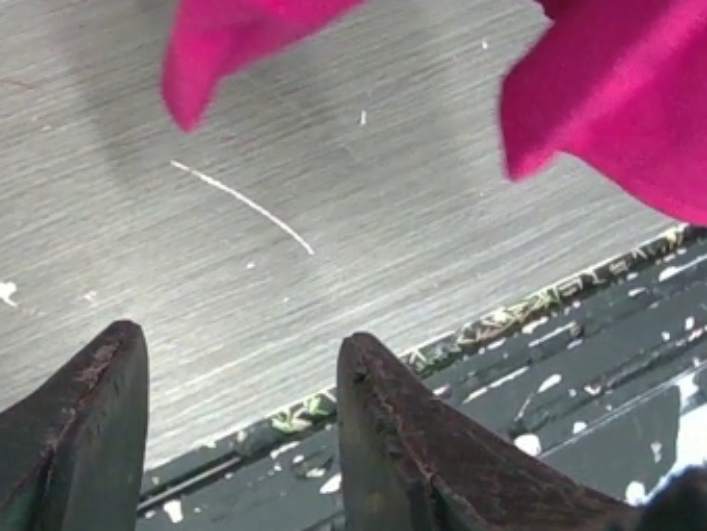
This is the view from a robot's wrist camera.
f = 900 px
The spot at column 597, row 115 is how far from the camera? Close to 27 centimetres.
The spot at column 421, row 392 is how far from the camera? Close to 11 centimetres.
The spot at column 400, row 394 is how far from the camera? Close to 11 centimetres.
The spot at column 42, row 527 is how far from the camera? Close to 7 centimetres.
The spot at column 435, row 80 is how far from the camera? Close to 46 centimetres.
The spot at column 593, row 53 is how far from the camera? Close to 26 centimetres.
